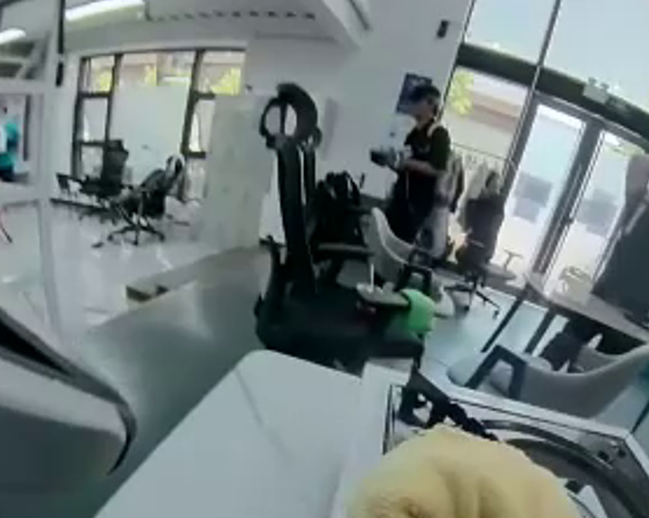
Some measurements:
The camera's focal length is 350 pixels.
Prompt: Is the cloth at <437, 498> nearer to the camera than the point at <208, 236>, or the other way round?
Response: the cloth at <437, 498>

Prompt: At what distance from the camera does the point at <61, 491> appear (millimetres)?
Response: 68 millimetres

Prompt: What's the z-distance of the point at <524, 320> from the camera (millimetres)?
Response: 3231 millimetres

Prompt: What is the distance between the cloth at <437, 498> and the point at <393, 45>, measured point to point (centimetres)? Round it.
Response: 464 centimetres

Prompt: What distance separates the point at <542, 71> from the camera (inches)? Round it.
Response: 141 inches

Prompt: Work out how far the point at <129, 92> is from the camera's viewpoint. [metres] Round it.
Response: 5.23 metres

